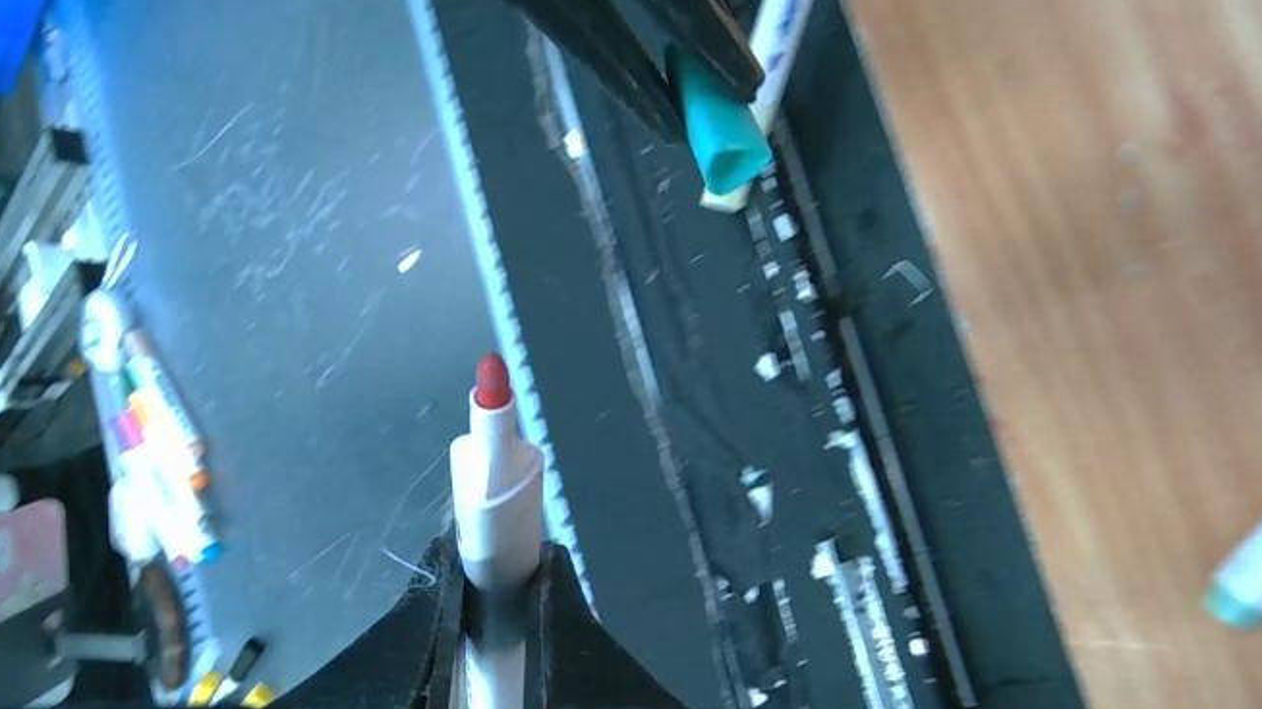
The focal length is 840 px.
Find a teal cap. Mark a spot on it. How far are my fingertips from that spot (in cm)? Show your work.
Where the fingertips would meet: at (508, 561), depth ≈ 14.9 cm
Teal cap: at (719, 128), depth ≈ 14.4 cm
Forward = object depth − fingertip depth = 14.4 − 14.9 = -0.5 cm
Right of the fingertips ≈ 3.7 cm
Down from the fingertips ≈ -7.6 cm
Straight-line distance = √(forward² + right² + down²) = √((-0.5)² + 3.7² + (-7.6)²) = 8.5 cm
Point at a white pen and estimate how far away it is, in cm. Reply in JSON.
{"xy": [489, 485], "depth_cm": 10.5}
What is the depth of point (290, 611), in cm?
47.8
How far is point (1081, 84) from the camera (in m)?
0.196
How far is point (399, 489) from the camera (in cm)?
39.3
